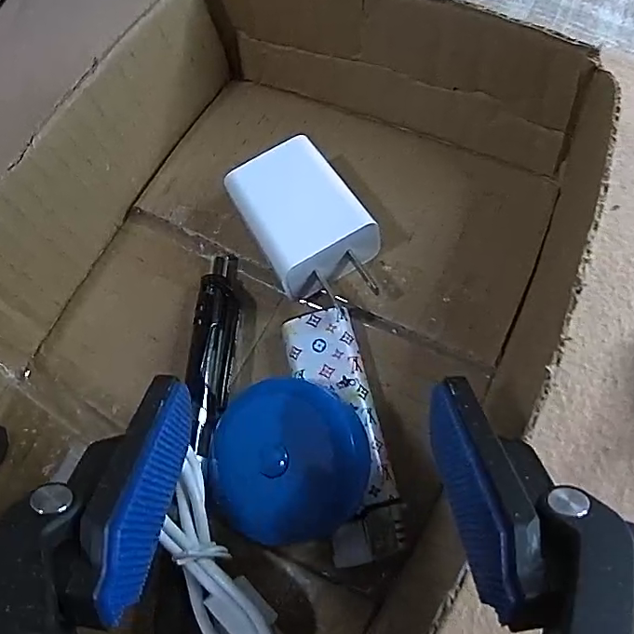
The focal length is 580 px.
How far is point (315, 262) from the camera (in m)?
0.181
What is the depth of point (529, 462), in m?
0.088
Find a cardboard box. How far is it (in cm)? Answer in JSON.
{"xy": [409, 15], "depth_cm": 19.0}
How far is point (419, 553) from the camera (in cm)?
14.4
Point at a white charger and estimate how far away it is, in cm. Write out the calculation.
Location: (303, 215)
Endpoints: (268, 150), (340, 274)
Size in the image = sqrt((340 - 268)^2 + (274 - 150)^2) = 143 px
Physical size: about 5.0 cm
Distance from the camera = focal length * physical size / size in the image = 580 * 5.0 / 143 = 20.3 cm
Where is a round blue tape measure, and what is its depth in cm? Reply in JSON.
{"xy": [292, 462], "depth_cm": 15.1}
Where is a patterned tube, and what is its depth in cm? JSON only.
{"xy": [330, 355], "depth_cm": 17.8}
